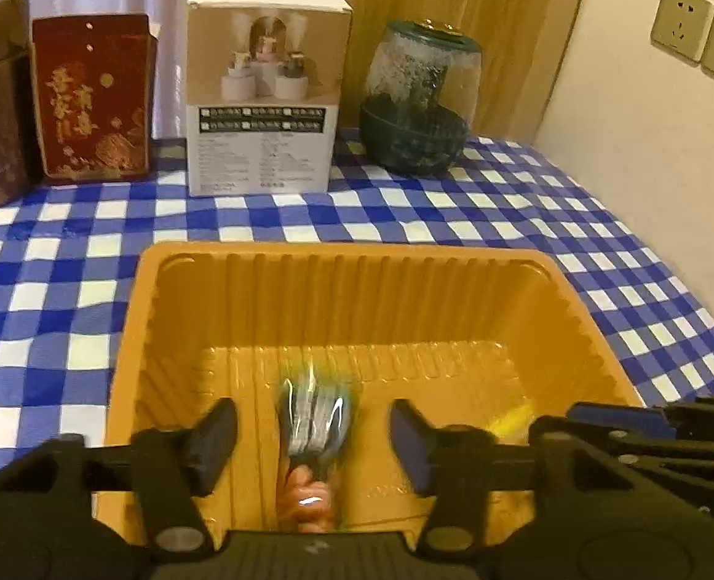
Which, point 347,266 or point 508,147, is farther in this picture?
point 508,147

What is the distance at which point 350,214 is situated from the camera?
42.2 cm

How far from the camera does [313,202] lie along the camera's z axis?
16.72 inches

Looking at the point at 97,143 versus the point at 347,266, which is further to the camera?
the point at 97,143

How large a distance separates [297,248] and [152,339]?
10.1 cm

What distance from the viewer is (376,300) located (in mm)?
292

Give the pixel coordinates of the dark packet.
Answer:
(316, 424)

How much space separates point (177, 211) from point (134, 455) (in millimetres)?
337

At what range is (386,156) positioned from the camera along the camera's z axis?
491mm

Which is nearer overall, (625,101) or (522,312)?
(522,312)

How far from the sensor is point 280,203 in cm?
41.5

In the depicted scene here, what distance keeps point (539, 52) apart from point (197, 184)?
1.718ft

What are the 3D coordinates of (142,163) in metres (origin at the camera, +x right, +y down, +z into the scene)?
(-0.201, -0.121, 0.390)

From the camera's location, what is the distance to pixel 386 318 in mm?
300

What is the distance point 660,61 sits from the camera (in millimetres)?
445

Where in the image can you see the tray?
(341, 264)

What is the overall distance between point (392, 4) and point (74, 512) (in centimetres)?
56.1

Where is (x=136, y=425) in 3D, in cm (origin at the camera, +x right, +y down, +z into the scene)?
(-9.0, 5.6, 16.7)

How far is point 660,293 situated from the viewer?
1.467ft
